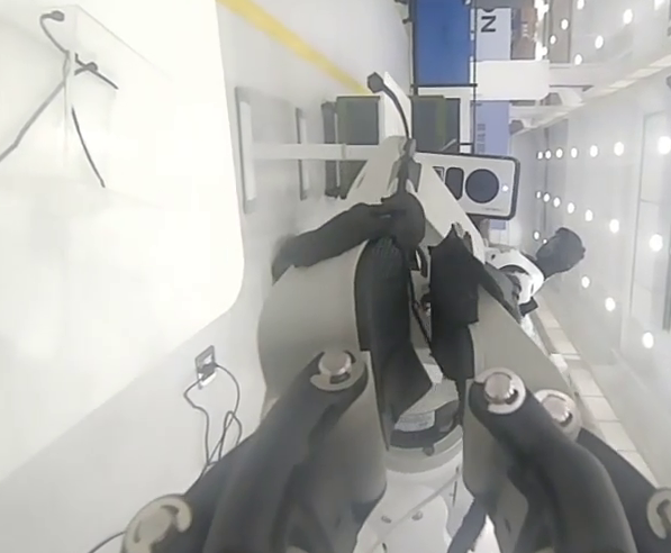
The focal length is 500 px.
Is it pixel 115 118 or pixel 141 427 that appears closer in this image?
pixel 115 118

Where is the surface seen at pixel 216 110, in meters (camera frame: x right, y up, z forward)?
(-0.108, 0.162, 0.516)

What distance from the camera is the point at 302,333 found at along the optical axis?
0.114 metres

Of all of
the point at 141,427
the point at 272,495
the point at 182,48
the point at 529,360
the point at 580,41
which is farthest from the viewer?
the point at 580,41

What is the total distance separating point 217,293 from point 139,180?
0.482ft

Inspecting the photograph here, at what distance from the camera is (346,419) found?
0.088m

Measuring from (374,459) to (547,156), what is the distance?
23.311 ft

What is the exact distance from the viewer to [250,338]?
2.185 metres

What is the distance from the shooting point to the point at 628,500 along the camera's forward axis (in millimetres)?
69

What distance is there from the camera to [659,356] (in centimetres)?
546.2

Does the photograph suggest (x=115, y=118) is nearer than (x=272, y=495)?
No

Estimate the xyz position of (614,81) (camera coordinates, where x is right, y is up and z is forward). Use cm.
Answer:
(363.5, 253.8, 582.9)

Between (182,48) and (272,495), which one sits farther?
(182,48)

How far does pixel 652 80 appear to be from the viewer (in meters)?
5.699

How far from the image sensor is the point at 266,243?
7.614 feet

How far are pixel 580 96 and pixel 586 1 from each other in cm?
115.7

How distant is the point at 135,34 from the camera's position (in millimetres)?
398

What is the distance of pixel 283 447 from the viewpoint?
8.3 cm

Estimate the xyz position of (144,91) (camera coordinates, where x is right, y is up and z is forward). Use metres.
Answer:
(-0.136, 0.140, 0.410)

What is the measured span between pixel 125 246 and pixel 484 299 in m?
0.336

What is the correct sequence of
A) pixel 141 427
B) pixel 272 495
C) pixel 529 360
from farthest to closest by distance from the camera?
pixel 141 427
pixel 529 360
pixel 272 495

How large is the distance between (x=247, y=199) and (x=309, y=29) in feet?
3.947

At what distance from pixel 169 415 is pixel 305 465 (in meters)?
1.686
